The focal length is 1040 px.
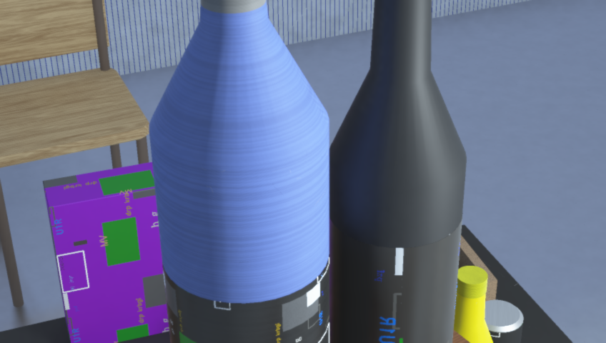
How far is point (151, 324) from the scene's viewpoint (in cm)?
127.4

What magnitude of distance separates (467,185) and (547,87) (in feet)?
2.598

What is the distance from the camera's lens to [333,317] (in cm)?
61.1

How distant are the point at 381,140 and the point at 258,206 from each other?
8.8cm

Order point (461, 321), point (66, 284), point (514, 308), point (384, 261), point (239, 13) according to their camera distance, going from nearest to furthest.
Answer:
point (239, 13) → point (384, 261) → point (461, 321) → point (514, 308) → point (66, 284)

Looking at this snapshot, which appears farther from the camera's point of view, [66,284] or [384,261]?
[66,284]

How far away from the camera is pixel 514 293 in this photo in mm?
1345

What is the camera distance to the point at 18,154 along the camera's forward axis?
257.0 cm

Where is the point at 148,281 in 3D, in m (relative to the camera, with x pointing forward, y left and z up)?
(1.242, 0.184, -0.132)

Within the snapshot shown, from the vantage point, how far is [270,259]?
49.9cm

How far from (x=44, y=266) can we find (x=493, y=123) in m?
1.621

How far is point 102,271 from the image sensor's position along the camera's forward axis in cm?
121.3

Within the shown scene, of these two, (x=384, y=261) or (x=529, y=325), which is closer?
(x=384, y=261)

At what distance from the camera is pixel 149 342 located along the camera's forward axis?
127.1 cm

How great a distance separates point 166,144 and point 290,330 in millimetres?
118

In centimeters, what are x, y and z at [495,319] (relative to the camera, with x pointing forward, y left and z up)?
(109.1, -20.2, -15.5)

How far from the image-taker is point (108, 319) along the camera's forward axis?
1249 mm
